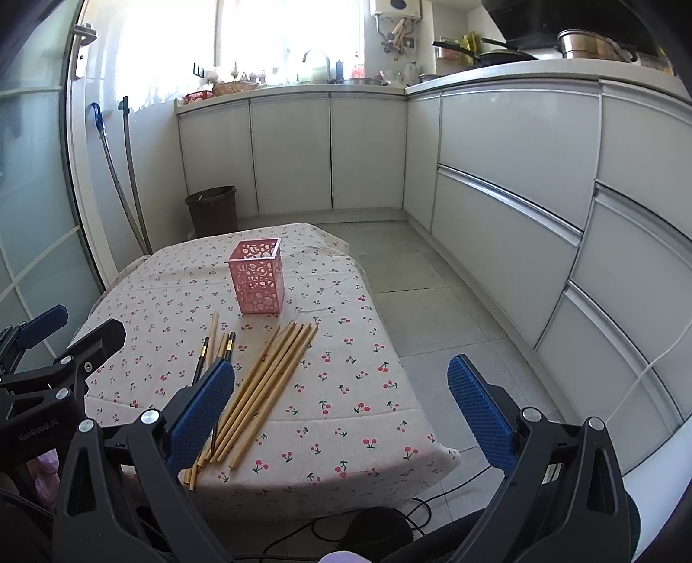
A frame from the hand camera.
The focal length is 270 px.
depth at the spot at pixel (256, 267) (centimeters): 37.9
farther item, the spot at pixel (328, 211) vs the spot at pixel (530, 146): spot at pixel (328, 211)
depth reading for the spot at pixel (280, 93) (centimeters): 104.1
camera-to-spot at pixel (309, 360) distance (centimeters): 34.6
deeper of the spot at pixel (517, 328) and the spot at pixel (332, 426): spot at pixel (517, 328)
straight-line distance the spot at pixel (328, 211) to the spot at pixel (256, 267) (centimeters): 113.4
range the spot at pixel (309, 360) to the spot at pixel (332, 426) (centimeters): 10.5
